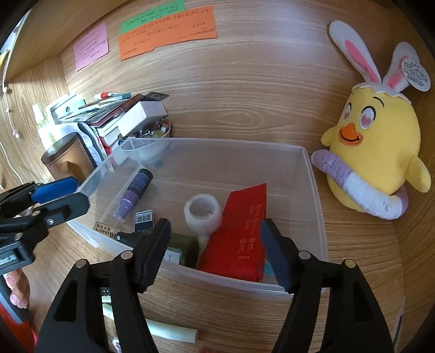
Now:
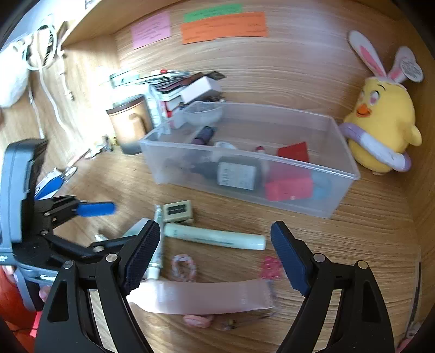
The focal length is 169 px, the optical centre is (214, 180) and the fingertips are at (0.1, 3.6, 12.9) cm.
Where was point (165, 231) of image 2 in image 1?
[103, 310]
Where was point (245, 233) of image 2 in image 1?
[175, 325]
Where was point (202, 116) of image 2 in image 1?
[140, 153]
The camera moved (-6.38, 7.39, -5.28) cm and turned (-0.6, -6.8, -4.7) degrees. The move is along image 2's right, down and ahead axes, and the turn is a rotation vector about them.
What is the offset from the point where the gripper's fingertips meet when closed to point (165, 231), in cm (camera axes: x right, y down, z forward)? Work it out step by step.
Match in image 1: (103, 310)
Lens distortion: too large to triangulate
Depth by eye ≈ 17.4 cm
Right of the camera ≈ -5.4 cm
Down from the camera ≈ 5.6 cm
Offset = (right, down, depth) - fingertips = (-5.4, 5.6, 17.4) - (0.1, 3.6, 12.9) = (-5.5, 2.0, 4.5) cm
If I closed now, would that point be between the fingertips? no
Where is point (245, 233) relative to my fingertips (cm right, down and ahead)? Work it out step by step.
Match in image 1: (175, 325)
Lens distortion: too large to triangulate
Depth by eye ≈ 15.9 cm
Right of the camera ≈ 3.1 cm
Down from the camera ≈ 5.3 cm
Offset = (right, down, depth) - fingertips = (3.1, 5.3, 15.9) - (0.1, 3.6, 12.9) = (3.0, 1.7, 3.0) cm
If I closed now, would that point be between the fingertips? no
